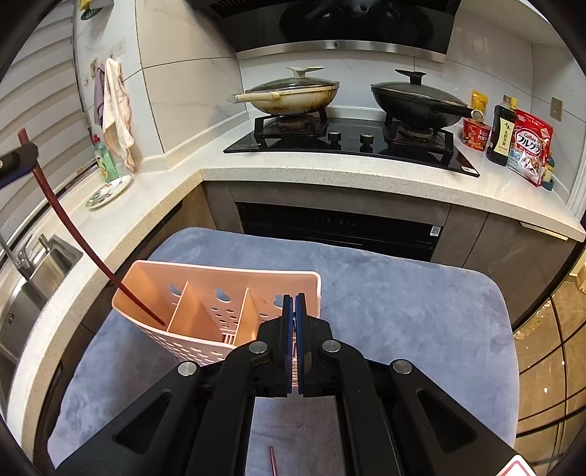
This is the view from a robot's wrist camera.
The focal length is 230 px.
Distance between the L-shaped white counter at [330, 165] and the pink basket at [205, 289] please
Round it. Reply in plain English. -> A string stretched from the L-shaped white counter at [330, 165] to the pink basket at [205, 289] would measure 41 cm.
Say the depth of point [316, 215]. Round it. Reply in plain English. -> Point [316, 215] has a depth from the camera of 60 cm.
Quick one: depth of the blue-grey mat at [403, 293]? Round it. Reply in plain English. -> The blue-grey mat at [403, 293] sits 31 cm from the camera.
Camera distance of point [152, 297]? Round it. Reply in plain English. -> The z-distance from the camera to point [152, 297] is 21 cm.
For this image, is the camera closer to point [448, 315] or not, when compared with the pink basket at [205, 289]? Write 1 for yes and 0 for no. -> 0
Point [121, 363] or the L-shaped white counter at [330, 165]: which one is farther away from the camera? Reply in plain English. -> In this photo, of point [121, 363] and the L-shaped white counter at [330, 165], the more distant one is the L-shaped white counter at [330, 165].
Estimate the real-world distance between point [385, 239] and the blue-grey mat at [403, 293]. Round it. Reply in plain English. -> The direct distance between point [385, 239] and the blue-grey mat at [403, 293] works out to 30 cm.
